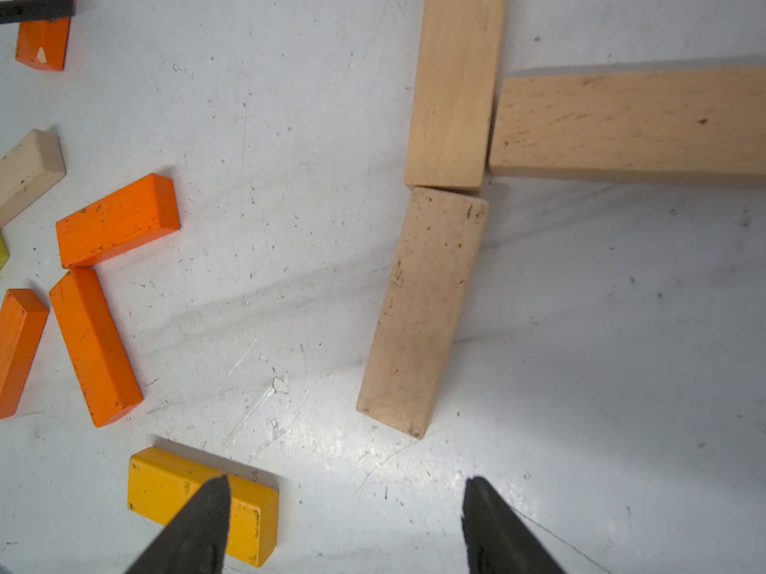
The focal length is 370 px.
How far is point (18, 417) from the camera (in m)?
0.276
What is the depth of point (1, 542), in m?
0.288
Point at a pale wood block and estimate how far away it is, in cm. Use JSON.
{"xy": [445, 219], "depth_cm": 13.9}
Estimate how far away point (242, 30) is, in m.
0.192
